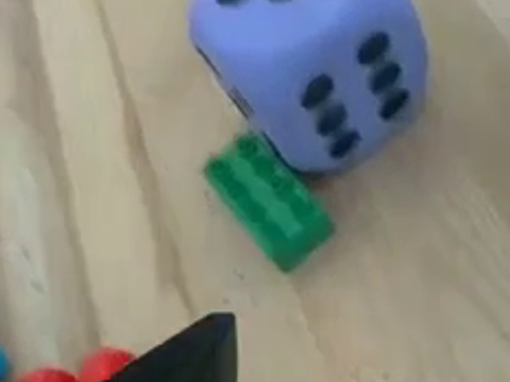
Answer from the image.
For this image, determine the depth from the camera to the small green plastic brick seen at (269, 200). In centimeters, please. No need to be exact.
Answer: Estimated at 31 centimeters.
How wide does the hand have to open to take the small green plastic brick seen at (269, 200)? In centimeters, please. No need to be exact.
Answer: 3 centimeters wide.
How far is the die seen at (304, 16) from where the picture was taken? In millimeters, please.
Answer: Its depth is about 277 millimeters.
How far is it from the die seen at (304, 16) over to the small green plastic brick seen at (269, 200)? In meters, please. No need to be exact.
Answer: They're about 0.08 meters apart.
